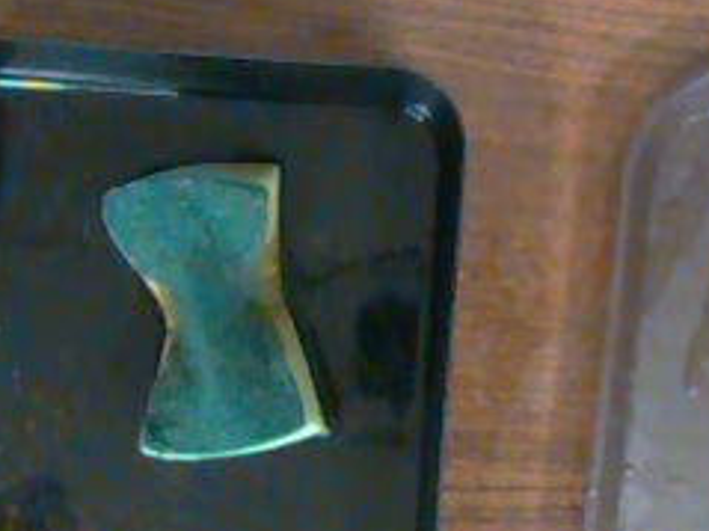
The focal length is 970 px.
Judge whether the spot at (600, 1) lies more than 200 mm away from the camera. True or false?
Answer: true
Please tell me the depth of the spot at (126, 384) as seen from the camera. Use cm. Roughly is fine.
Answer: 35
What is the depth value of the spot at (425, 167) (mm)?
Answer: 336
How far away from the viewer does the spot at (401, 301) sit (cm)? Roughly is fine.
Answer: 34
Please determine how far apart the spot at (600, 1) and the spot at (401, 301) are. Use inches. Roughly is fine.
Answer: 5
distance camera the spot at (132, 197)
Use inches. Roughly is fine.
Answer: 13
